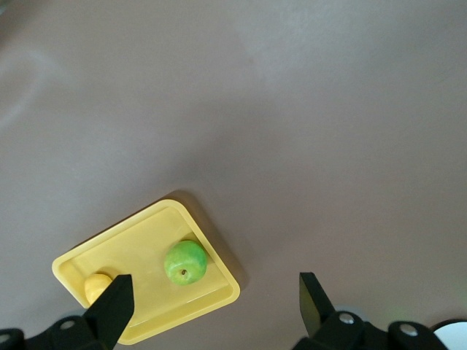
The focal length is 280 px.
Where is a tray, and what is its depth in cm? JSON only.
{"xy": [139, 240], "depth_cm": 58.2}
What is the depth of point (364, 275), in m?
0.583
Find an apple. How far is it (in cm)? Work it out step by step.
Position in the image: (185, 262)
Endpoints: (186, 240), (186, 284)
Span in pixels = 284 - 240 = 44 px
Physical span ~ 8.2 cm
Depth = focal length * physical span / span in pixels = 280 * 8.2 / 44 = 52.2 cm
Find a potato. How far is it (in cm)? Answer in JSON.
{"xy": [97, 286], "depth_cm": 58.0}
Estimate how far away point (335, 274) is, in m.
0.586
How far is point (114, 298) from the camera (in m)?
0.126
